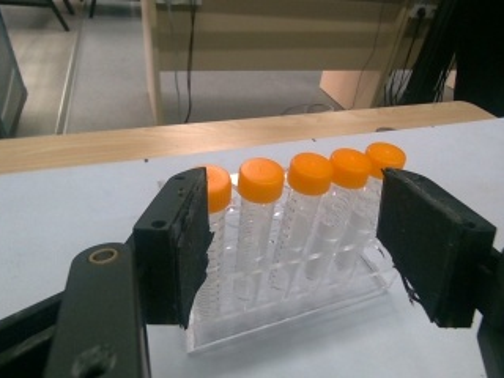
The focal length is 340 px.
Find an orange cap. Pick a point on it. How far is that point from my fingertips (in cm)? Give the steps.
Where the fingertips would meet: at (289, 195), depth ~ 11.2 cm
Orange cap: at (260, 170), depth ~ 15.3 cm
Ahead = object depth - fingertip depth = 15.3 - 11.2 = 4.1 cm
Right of the fingertips ~ -0.9 cm
Down from the fingertips ~ -1.0 cm
Distance = sqrt(ahead**2 + right**2 + down**2) = sqrt(4.1**2 + (-0.9)**2 + (-1.0)**2) = 4.3 cm
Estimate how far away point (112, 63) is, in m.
2.330
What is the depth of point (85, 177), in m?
0.324
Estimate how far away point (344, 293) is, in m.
0.242
